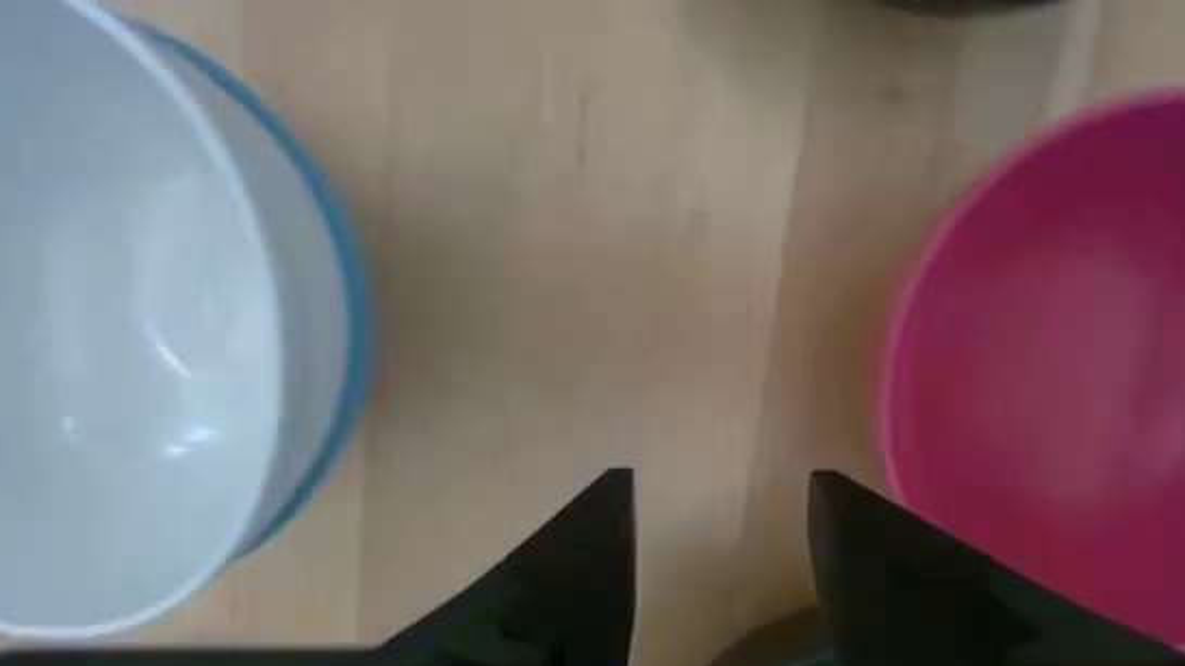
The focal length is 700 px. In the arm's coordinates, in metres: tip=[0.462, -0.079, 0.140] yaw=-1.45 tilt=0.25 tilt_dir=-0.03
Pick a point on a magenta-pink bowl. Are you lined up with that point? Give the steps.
Magenta-pink bowl: pixel (1118, 356)
Spot straight below the gripper: (654, 394)
Offset right in the picture ≈ 0.156 m
Offset up in the picture ≈ 0.015 m
Picture right, in the arm's axes = (cos(yaw), sin(yaw)) = (cos(-1.45), sin(-1.45)) = (0.121, -0.993)
Picture up, in the arm's axes = (-sin(yaw), cos(yaw)) = (0.993, 0.121)
Move = offset right × picture right + offset up × picture up = 0.156 × (0.121, -0.993) + 0.015 × (0.993, 0.121) = (0.034, -0.153) m
New position = tip + move = (0.462, -0.079) + (0.034, -0.153) = (0.496, -0.232) m
Distance to move = √(0.034² + (-0.153)²) = 0.157 m
Lined up (within 0.02 m)? 0.157 ≥ 0.02, so no
